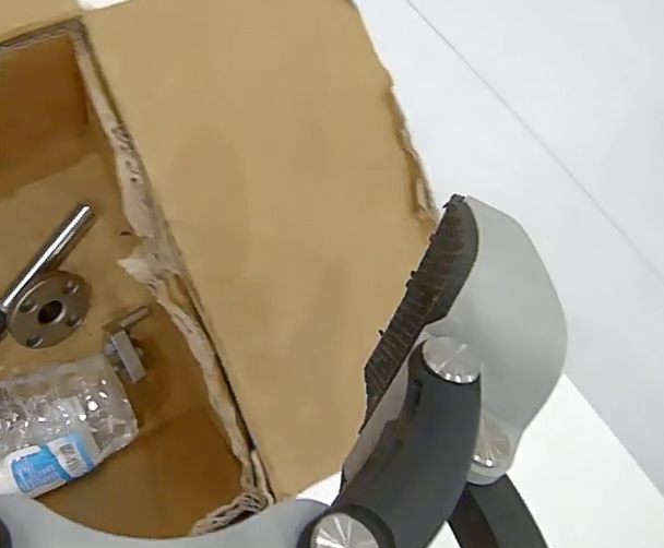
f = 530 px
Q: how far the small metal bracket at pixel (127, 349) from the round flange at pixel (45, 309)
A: around 6.1 cm
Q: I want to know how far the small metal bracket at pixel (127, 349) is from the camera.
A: around 32.9 cm
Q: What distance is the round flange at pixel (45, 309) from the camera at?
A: around 31.8 cm
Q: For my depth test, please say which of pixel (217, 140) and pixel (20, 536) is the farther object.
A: pixel (217, 140)
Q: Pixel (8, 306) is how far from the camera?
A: around 30.8 cm
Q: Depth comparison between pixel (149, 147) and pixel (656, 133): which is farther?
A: pixel (656, 133)
